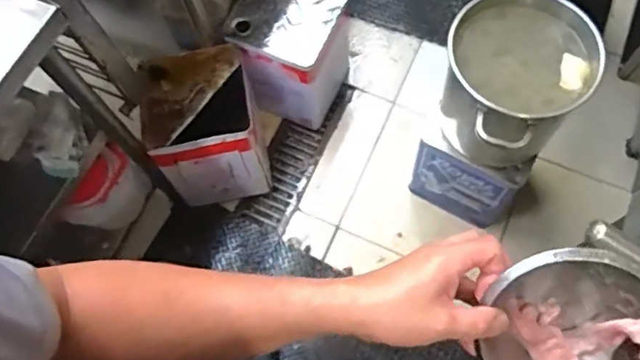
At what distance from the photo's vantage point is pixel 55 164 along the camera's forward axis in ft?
3.478

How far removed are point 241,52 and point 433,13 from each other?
72.6 centimetres

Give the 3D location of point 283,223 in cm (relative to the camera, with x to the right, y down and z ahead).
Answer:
(-10.3, 12.1, 160.3)

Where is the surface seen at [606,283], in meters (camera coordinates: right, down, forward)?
(0.249, 0.089, 0.485)

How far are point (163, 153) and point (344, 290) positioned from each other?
91.8cm

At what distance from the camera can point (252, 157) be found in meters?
1.369

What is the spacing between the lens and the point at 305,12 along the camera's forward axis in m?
1.373

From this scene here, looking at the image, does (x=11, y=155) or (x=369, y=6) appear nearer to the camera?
(x=11, y=155)

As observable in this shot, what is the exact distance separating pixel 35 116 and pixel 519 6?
91.6 centimetres

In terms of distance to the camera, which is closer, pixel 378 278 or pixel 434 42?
pixel 378 278

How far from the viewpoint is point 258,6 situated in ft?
4.505

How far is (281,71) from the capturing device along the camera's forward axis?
1.386m

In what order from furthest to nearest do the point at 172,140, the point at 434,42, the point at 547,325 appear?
1. the point at 434,42
2. the point at 172,140
3. the point at 547,325

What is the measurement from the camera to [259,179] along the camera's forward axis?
1.526 m

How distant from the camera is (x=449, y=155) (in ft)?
4.068

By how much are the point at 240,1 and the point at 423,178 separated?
64.9 centimetres

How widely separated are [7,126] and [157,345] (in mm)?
833

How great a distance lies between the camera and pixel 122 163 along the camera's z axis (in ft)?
3.837

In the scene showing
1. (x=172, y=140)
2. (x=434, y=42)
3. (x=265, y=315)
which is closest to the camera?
(x=265, y=315)

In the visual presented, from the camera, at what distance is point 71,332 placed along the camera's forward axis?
0.390 meters

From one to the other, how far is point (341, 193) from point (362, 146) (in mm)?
160

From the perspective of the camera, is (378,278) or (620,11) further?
(620,11)

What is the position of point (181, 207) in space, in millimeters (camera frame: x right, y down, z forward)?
(-392, 77, 1620)
